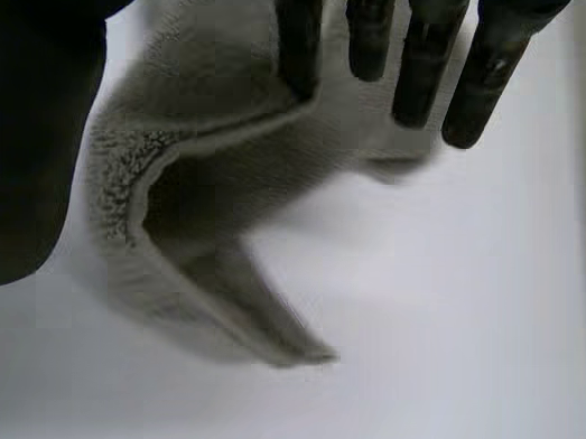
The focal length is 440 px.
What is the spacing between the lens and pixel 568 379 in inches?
20.75

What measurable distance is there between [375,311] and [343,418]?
0.285 ft

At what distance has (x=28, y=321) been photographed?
21.9 centimetres

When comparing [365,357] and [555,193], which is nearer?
[365,357]

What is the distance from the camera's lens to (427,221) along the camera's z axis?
414 mm

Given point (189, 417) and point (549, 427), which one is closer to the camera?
point (189, 417)

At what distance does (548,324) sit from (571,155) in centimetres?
25.7

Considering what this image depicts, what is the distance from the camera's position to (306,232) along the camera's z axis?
1.088ft

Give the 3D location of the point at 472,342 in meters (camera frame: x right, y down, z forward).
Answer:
(0.174, 0.119, 0.427)

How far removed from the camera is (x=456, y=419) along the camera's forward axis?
0.394 m

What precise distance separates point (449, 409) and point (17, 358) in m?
0.345

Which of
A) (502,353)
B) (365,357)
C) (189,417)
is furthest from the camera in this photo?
(502,353)

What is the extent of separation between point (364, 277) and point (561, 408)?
13.38 inches

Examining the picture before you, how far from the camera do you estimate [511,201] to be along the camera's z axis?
1.670ft

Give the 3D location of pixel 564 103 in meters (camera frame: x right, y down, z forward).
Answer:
(0.386, -0.165, 0.639)

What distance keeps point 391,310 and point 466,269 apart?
0.118 metres

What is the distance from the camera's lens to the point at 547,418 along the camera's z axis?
484 millimetres

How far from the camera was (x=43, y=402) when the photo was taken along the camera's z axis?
216mm

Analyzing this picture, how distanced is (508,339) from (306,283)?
269 millimetres

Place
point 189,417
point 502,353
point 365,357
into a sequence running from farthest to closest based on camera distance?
point 502,353 → point 365,357 → point 189,417

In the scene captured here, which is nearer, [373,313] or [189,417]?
[189,417]

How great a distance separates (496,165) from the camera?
0.502 meters

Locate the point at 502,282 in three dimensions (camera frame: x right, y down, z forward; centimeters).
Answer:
(22.4, 6.8, 47.4)
